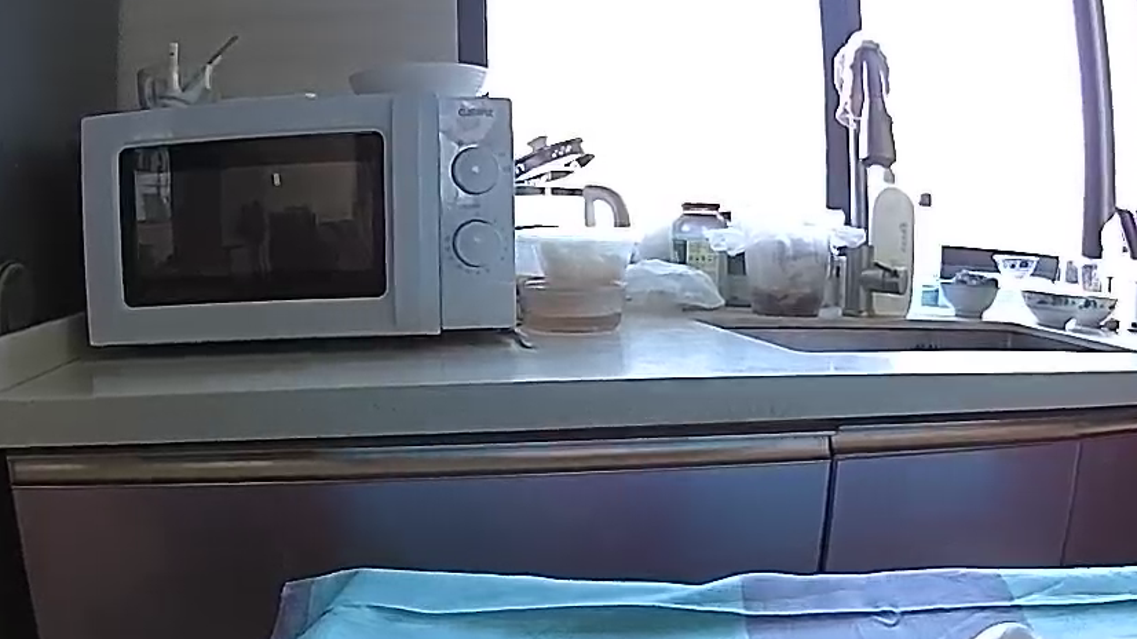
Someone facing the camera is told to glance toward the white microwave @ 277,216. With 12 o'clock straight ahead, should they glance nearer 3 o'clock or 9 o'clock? 3 o'clock
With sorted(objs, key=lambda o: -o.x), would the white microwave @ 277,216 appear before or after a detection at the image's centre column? after
